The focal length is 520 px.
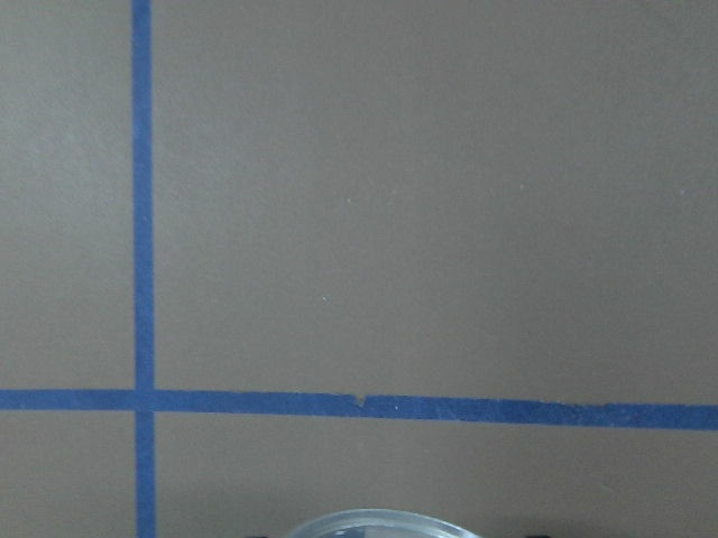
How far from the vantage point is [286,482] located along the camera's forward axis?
0.847ft

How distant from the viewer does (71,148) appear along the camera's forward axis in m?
0.287

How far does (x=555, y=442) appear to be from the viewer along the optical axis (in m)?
0.238

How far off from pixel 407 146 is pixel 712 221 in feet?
0.472

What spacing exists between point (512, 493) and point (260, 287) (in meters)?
0.156

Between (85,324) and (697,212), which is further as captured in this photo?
(85,324)

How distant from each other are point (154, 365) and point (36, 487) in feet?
0.312

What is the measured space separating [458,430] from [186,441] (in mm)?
137

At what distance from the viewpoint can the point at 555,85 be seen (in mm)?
250

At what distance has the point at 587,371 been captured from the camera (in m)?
0.239

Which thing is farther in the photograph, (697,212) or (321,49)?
(321,49)

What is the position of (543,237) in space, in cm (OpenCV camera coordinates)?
(8.7, -1.6, 24.7)

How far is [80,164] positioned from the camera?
28.6 cm

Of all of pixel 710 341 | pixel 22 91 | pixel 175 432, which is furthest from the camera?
pixel 22 91

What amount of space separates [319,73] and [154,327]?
0.158m

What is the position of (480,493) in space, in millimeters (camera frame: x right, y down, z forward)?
(57, 104, 243)

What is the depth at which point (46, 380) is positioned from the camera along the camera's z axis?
0.281 meters

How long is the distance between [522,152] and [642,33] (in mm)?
79

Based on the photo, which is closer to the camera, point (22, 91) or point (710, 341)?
point (710, 341)

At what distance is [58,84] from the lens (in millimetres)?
291

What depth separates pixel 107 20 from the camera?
28.8 cm

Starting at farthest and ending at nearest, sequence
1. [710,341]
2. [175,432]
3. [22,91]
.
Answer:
[22,91]
[175,432]
[710,341]

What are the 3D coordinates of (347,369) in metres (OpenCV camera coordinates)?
(-0.006, 0.048, 0.257)
